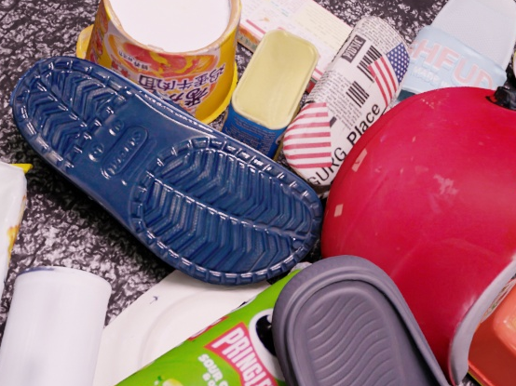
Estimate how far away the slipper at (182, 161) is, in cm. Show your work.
Edge pixels: (14, 88), (306, 256)
Real size across the view ≈ 26.3 cm
Size in the image = √((306 − 14)² + (256 − 88)²) = 337 px
Focal length ≈ 850 px
Depth = focal length × real size ÷ size in the image = 850 × 26.3 ÷ 337 = 66.3 cm
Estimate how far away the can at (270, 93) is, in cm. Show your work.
Edge pixels: (300, 37), (244, 143)
Real size across the view ≈ 10.2 cm
Size in the image = √((300 − 244)² + (143 − 37)²) = 120 px
Depth = focal length × real size ÷ size in the image = 850 × 10.2 ÷ 120 = 72.2 cm
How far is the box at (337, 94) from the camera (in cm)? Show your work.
Edge pixels: (395, 29), (298, 175)
Real size across the view ≈ 14.8 cm
Size in the image = √((395 − 298)² + (175 − 29)²) = 175 px
Depth = focal length × real size ÷ size in the image = 850 × 14.8 ÷ 175 = 71.9 cm
